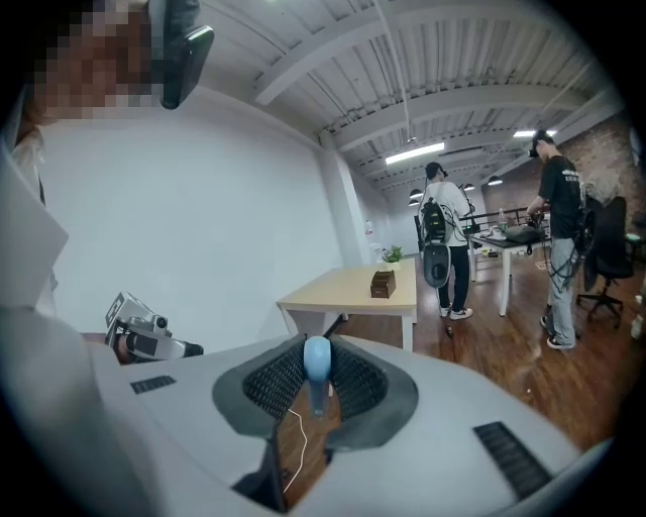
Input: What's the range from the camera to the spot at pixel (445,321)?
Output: The distance from the camera to the spot at pixel (445,321) is 122.0 centimeters.
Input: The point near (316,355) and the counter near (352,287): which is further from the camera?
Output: Between the point near (316,355) and the counter near (352,287), the object deeper in the scene is the counter.
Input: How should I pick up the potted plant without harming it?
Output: Hold it by the pot, not the leaves
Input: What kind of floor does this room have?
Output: A brown wood-look floor
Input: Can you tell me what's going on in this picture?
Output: A wrist or gripper camera with a light-blue object between its dark jaws looks across a bright open workspace, where two people stand near a table and another person is partly visible close by on the left.
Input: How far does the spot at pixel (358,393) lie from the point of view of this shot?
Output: The distance between the lens and the spot at pixel (358,393) is 7.0 centimeters.
